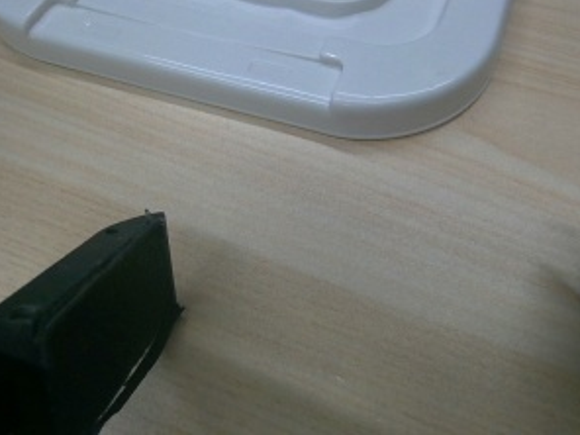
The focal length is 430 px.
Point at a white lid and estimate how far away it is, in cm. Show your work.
Position in the image: (345, 49)
Edge pixels: (24, 51), (496, 51)
Span in the image = 496 - 24 = 472 px
Physical span ≈ 13.9 cm
Distance = focal length * physical span / span in the image = 430 * 13.9 / 472 = 12.7 cm
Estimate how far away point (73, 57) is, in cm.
12.5
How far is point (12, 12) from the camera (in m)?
0.125
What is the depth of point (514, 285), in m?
0.099
